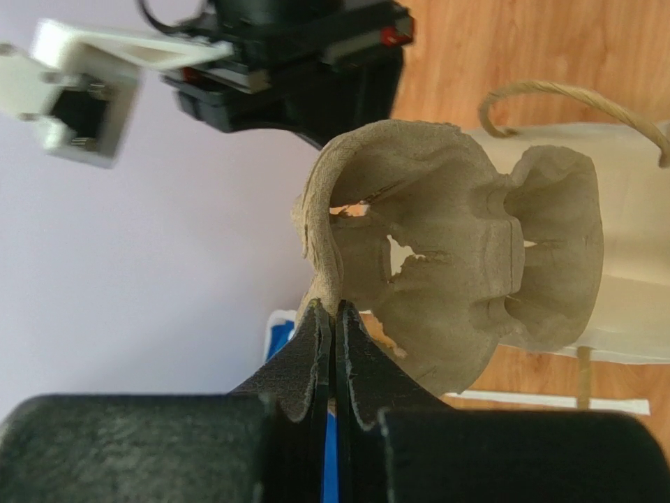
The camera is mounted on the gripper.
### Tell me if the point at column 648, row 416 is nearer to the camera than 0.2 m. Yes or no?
no

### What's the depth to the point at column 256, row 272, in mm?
765 mm

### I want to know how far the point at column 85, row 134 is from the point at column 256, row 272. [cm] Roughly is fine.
61 cm

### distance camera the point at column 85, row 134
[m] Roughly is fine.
0.16 m

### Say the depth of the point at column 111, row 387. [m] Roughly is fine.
0.63 m

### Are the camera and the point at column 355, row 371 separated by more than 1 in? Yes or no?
yes

